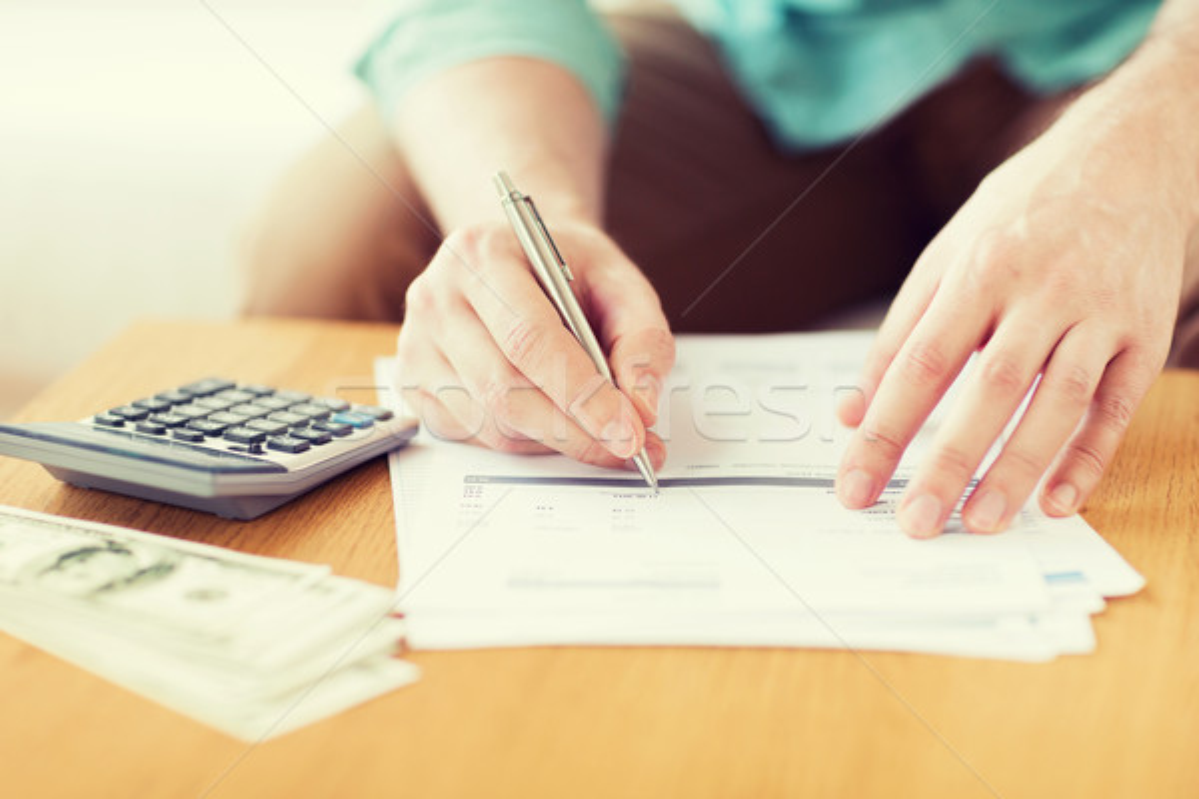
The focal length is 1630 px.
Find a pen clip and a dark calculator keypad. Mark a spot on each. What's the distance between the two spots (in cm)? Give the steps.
Pen clip: pixel (548, 238), depth ≈ 59.8 cm
Dark calculator keypad: pixel (242, 418), depth ≈ 59.4 cm
Difference across the image ≈ 12.9 cm
Depth difference = 59.8 - 59.4 = 0.4 cm
Distance = √(difference across the image² + depth difference²) = √(12.9² + 0.4²) = 12.9 cm
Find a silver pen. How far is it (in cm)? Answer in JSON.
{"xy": [556, 284], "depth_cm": 59.2}
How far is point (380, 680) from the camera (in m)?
0.47
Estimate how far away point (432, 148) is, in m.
0.78
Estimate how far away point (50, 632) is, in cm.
49.4
